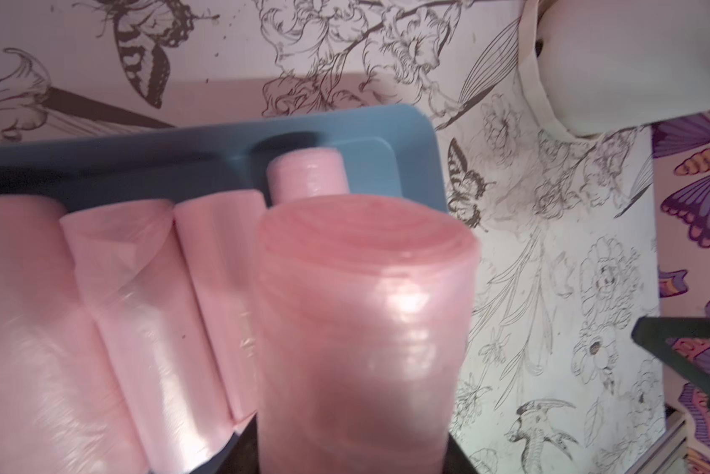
Estimate the actual length of the roll at 131,273. In inches, please. Use a full sentence. Answer: The estimate for the length of the roll at 131,273 is 4.8 inches.
At what distance from the camera does the roll at 131,273 appear in inches? Use a full sentence. Answer: The range from the camera to the roll at 131,273 is 4.8 inches.
